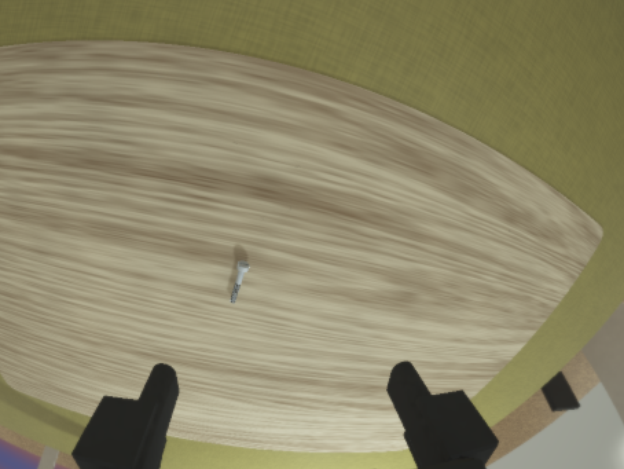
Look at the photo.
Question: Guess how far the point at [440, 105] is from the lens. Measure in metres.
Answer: roughly 0.160 metres

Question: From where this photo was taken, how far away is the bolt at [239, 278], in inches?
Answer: roughly 7.7 inches

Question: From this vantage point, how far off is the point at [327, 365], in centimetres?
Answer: roughly 26.1 centimetres

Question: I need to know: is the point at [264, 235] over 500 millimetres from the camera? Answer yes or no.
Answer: no

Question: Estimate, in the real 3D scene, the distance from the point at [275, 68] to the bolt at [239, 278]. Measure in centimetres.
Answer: roughly 12.6 centimetres

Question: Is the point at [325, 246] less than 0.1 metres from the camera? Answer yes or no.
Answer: no

